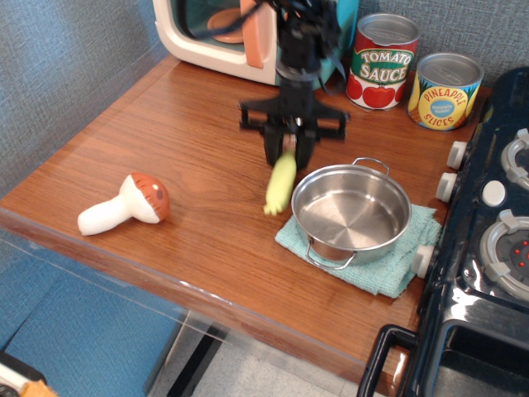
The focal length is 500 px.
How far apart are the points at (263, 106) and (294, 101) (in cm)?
3.3
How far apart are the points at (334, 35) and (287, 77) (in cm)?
5.0
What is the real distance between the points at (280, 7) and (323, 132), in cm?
12.3
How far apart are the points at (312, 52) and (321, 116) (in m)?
0.067
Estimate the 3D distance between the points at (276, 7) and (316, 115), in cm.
10.4
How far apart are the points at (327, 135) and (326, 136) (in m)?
0.002
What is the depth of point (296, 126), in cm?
46.8
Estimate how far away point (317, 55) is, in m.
0.411
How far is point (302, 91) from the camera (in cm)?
43.0
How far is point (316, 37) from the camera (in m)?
0.395
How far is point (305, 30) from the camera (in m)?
0.397
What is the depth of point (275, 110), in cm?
45.4
